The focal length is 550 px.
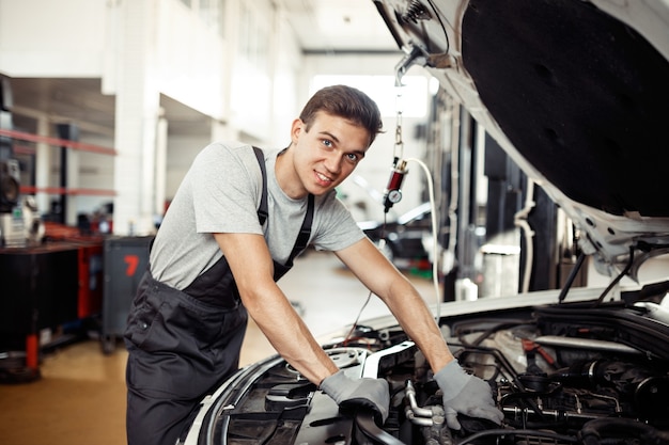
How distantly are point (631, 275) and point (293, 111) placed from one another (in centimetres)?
1305

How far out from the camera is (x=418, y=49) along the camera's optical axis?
1467 mm

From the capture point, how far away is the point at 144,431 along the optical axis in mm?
1481

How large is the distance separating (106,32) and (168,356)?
5247 millimetres

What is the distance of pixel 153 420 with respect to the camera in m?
1.49

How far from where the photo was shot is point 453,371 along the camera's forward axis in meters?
1.25

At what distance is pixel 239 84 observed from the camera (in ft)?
30.0

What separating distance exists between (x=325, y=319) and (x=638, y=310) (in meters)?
3.78

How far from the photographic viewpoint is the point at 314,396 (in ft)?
3.90

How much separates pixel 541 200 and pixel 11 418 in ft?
9.76

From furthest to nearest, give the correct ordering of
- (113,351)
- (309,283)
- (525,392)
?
(309,283)
(113,351)
(525,392)

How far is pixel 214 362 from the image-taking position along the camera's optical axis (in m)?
1.64

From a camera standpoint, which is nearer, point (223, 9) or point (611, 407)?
point (611, 407)

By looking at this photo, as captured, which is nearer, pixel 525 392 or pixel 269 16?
pixel 525 392

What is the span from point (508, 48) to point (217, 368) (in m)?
1.20

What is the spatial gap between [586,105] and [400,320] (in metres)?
0.75

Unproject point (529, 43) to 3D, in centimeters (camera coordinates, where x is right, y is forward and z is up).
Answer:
(35, 97, 32)

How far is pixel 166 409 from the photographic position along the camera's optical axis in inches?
59.8

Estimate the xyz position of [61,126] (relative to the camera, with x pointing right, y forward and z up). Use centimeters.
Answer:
(-325, 651, 115)

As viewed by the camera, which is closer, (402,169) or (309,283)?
(402,169)

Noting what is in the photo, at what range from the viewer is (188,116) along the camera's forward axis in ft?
27.8

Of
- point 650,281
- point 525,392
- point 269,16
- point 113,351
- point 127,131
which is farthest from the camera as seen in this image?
point 269,16

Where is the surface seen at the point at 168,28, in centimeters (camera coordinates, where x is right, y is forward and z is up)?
(-188, 617, 220)
